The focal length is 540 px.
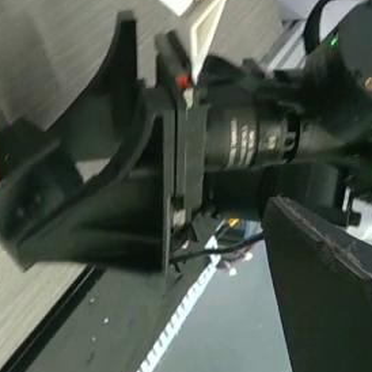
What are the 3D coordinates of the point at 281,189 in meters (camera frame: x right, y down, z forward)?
(0.084, 0.002, 0.482)

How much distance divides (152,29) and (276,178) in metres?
0.17

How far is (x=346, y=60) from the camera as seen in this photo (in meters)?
0.23

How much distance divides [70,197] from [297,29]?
21.62 inches

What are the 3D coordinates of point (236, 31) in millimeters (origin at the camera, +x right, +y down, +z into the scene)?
(57, -172, 588)

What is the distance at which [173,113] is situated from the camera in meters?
0.23

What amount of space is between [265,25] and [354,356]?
0.60 metres

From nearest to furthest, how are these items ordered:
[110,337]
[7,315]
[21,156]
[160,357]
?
1. [21,156]
2. [7,315]
3. [110,337]
4. [160,357]

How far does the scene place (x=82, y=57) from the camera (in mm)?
396

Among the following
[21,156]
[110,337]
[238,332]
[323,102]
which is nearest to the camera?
[323,102]

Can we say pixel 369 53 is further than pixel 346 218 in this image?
No

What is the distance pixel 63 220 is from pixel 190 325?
32.4 cm

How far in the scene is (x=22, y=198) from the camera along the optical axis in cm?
27.9

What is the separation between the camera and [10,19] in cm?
33.7

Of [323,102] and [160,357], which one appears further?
[160,357]

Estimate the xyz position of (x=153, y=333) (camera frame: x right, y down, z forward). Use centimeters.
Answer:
(-3.1, 13.6, 51.0)

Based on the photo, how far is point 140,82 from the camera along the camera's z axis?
0.34 meters

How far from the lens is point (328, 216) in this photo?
1.519 feet

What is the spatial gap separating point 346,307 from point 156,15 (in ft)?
1.35

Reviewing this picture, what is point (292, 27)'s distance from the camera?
0.72 meters

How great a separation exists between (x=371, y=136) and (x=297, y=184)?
0.20m

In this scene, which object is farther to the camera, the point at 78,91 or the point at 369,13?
the point at 78,91

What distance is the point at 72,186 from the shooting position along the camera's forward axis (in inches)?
11.78
